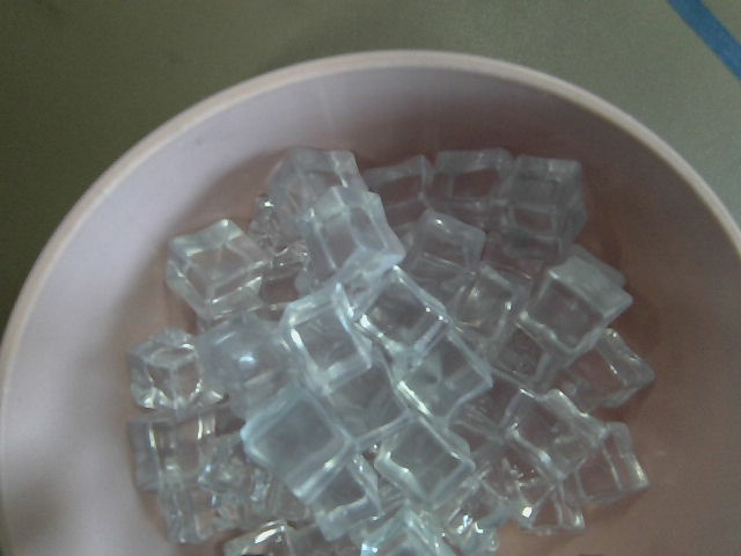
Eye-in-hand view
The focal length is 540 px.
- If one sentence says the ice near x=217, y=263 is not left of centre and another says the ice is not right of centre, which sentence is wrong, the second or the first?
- The first
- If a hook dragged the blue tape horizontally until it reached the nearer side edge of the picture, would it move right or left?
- Right
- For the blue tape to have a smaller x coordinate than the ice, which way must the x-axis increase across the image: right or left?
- Left
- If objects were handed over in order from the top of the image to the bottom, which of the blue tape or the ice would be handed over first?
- The blue tape
